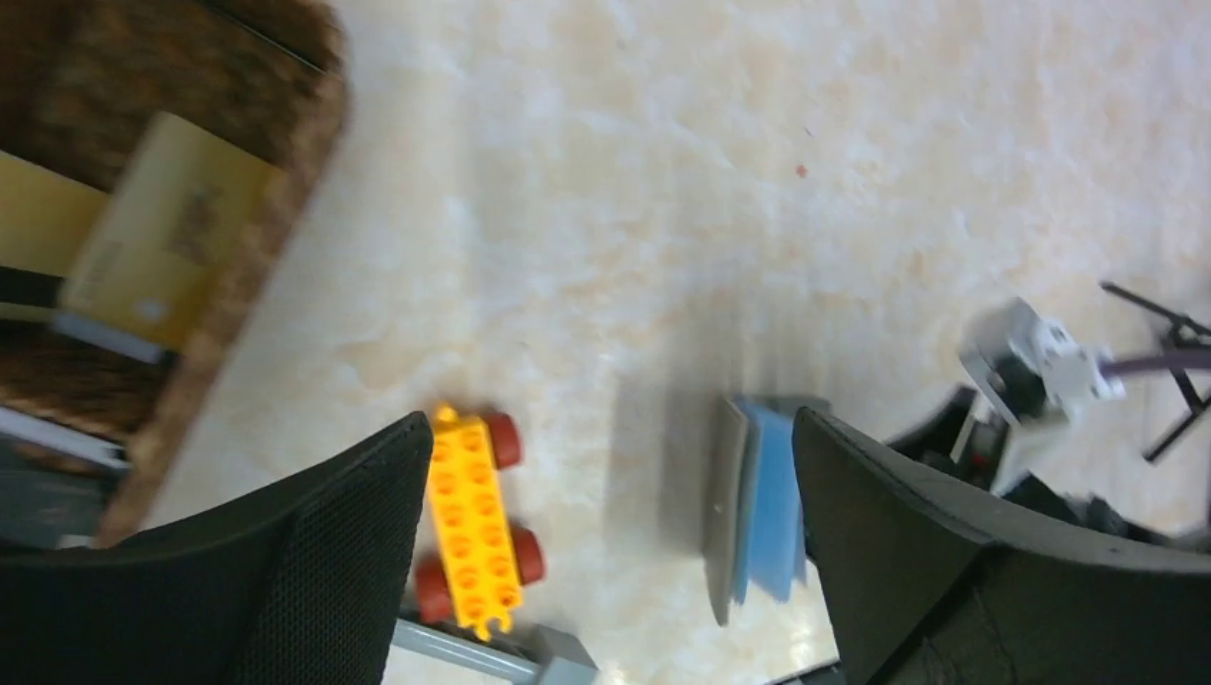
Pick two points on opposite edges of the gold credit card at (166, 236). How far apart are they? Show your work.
Actual size ≈ 8.7 cm
Edges: (118, 328), (218, 139)
Size in pixels = √((218 - 118)² + (328 - 139)²) = 214 px
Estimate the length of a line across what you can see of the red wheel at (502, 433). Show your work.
Actual size ≈ 2.5 cm
Edges: (497, 415), (512, 465)
Size in pixels = √((512 - 497)² + (465 - 415)²) = 52 px
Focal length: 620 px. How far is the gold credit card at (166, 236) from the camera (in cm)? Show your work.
Distance from the camera = focal length · actual size / size in pixels = 620 · 8.7 / 214 = 25.2 cm
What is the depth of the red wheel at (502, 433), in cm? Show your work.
Distance from the camera = focal length · actual size / size in pixels = 620 · 2.5 / 52 = 29.8 cm
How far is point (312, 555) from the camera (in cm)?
8.7
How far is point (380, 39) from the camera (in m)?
0.277
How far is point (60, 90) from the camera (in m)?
0.233
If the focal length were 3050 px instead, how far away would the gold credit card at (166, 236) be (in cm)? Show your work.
Distance from the camera = focal length · actual size / size in pixels = 3050 · 8.7 / 214 = 124.0 cm
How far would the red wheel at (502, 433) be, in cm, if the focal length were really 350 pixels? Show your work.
Distance from the camera = focal length · actual size / size in pixels = 350 · 2.5 / 52 = 16.8 cm
